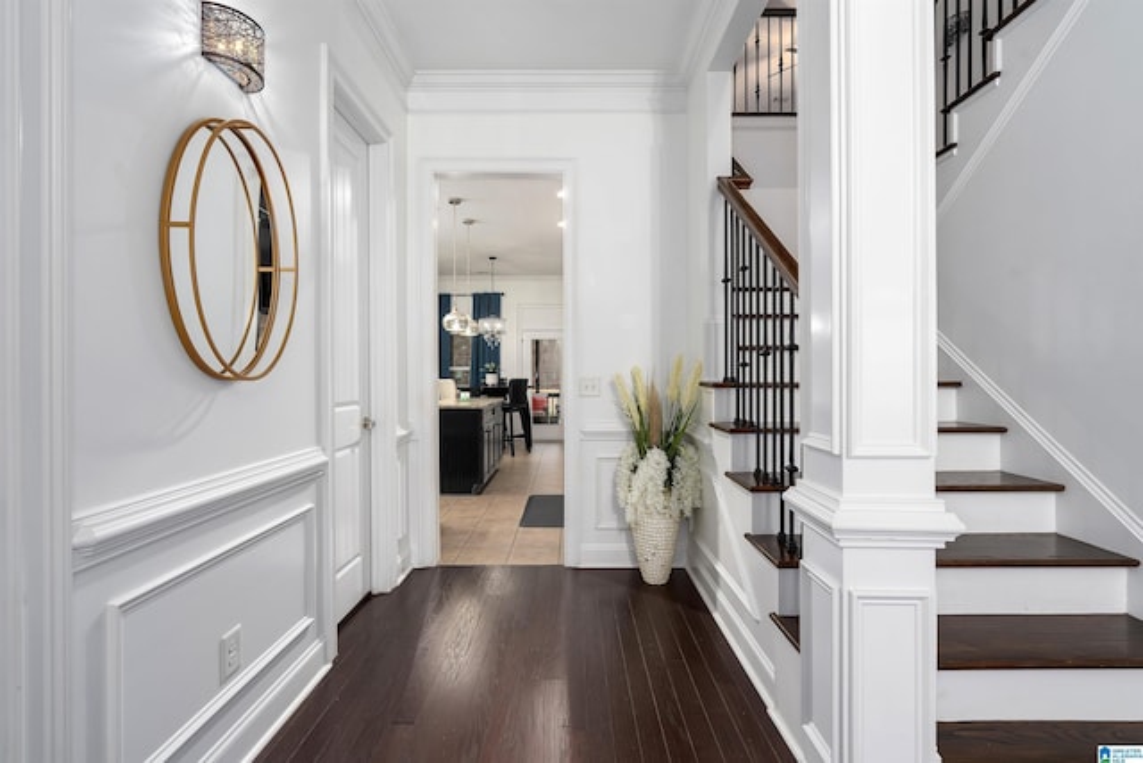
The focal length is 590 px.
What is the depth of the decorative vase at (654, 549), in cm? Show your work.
Edges: (654, 512), (654, 585)
Physical span ~ 38.7 cm
Span in pixels = 585 - 512 = 73 px
Distance from the camera = focal length * physical span / span in pixels = 590 * 38.7 / 73 = 312.8 cm
